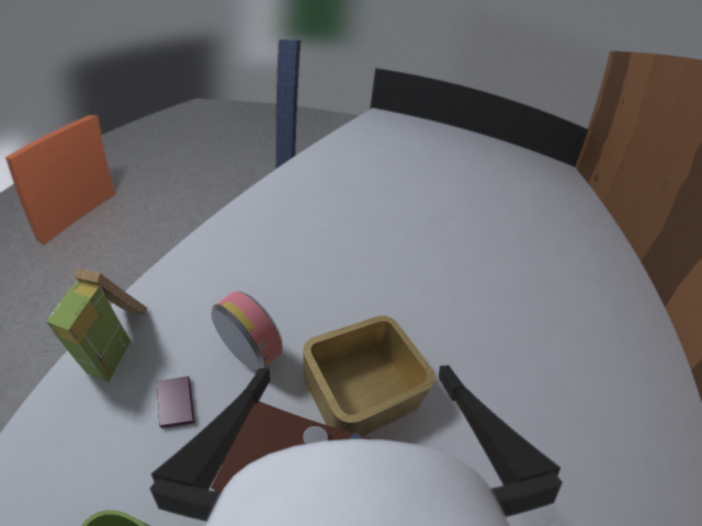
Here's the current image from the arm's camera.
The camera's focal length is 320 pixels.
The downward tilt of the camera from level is 39°.
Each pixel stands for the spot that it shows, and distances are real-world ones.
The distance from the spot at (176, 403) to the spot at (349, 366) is 20 cm.
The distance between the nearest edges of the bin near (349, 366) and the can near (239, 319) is 2 cm.
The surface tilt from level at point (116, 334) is 90°.
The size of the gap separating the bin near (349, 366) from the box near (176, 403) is 13 cm.
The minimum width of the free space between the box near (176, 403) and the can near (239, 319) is 6 cm.
